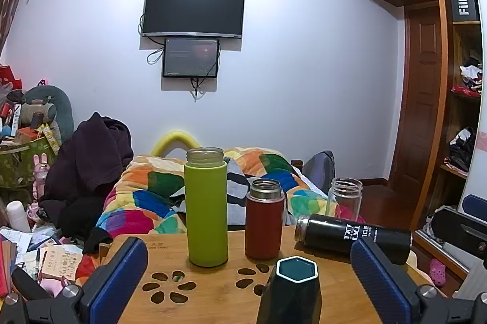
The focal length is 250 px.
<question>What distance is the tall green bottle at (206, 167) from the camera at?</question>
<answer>32.8 cm</answer>
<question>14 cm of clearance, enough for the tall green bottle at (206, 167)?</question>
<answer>Yes</answer>
